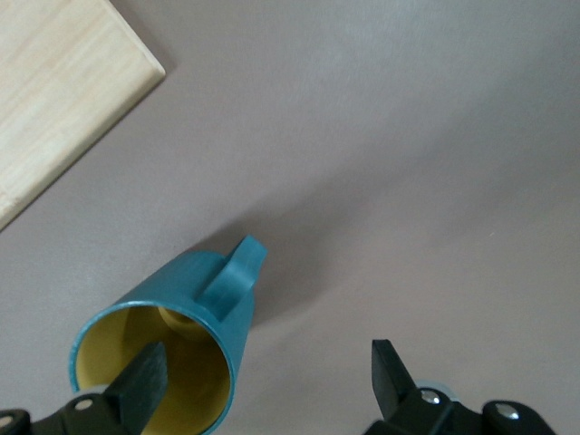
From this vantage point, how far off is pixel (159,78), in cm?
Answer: 22.1 centimetres
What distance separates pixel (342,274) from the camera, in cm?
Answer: 25.3 centimetres
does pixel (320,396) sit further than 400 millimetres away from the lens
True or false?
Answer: False
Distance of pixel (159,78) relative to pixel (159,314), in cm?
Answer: 16.0 centimetres
